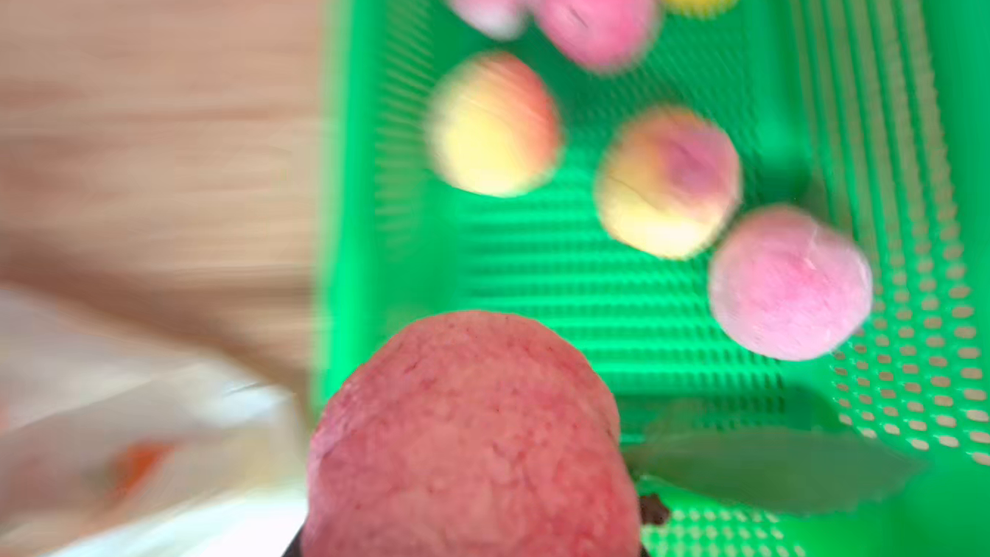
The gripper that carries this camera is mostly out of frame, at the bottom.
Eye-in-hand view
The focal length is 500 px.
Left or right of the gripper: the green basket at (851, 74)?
right
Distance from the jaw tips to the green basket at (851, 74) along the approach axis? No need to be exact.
~7 in
